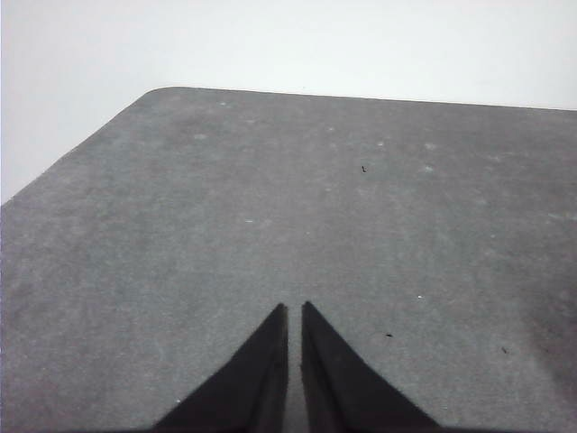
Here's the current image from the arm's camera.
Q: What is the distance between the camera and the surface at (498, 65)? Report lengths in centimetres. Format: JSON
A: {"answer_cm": 66.8}
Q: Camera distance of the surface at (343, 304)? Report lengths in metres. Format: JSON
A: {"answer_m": 0.289}
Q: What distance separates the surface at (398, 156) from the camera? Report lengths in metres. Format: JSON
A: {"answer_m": 0.505}
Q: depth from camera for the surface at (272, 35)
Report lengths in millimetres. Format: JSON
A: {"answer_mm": 656}
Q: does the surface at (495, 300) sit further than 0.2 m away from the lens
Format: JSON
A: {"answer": true}
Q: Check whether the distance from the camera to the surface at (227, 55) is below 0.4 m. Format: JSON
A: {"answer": false}
